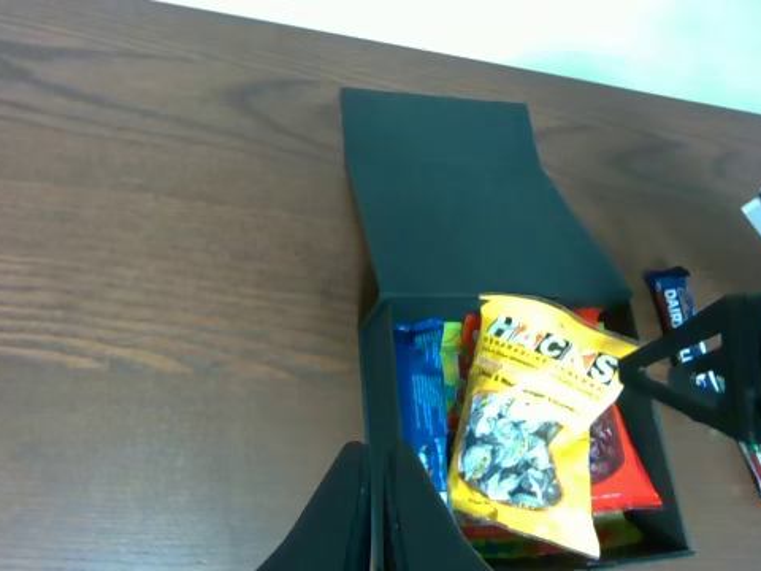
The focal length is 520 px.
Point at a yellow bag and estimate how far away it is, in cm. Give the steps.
Location: (546, 386)
Edges: (520, 532), (563, 309)
Span in pixels = √((563 − 520)² + (532 − 309)²) = 227 px
Actual span ≈ 14.9 cm
Depth = focal length × actual span ÷ span in pixels = 520 × 14.9 ÷ 227 = 34.1 cm
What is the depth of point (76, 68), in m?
0.442
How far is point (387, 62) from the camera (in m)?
0.526
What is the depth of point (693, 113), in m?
0.605
